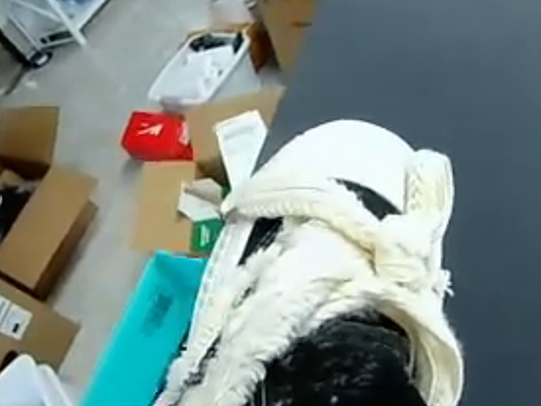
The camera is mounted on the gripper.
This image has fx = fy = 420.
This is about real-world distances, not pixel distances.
Input: Could you work out the distance between point (225, 40) and point (144, 140)?
Output: 0.56 metres.
Input: depth of point (56, 22)
Output: 2.64 metres.
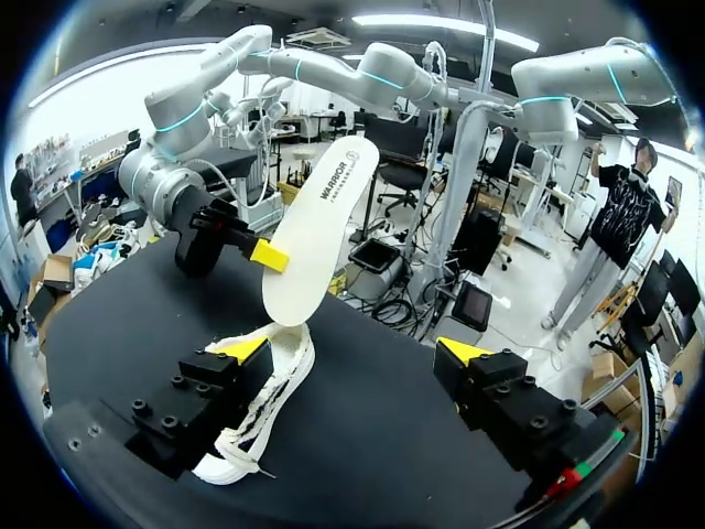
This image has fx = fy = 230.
Input: Could you work out the distance between point (305, 326) and point (238, 137)?
Output: 1.97 metres.
Input: depth of point (305, 326)
Output: 0.31 metres.
